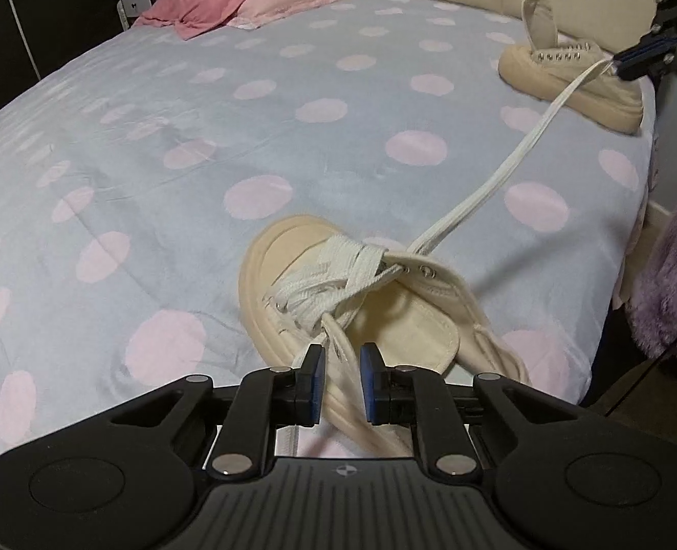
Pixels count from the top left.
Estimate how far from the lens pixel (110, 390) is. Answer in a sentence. From the lens, pixel (110, 390) is about 0.261 m away.
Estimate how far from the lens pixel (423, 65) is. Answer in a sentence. From the lens, pixel (423, 65) is about 0.562 m away.
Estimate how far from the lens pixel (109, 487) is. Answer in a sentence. From the lens, pixel (109, 487) is about 0.047 m away.
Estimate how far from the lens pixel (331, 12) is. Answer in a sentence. From the lens, pixel (331, 12) is about 0.825 m away.
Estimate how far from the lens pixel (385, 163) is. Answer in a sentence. From the lens, pixel (385, 163) is about 0.401 m away.
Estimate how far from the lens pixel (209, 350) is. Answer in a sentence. From the lens, pixel (209, 350) is about 0.280 m away.
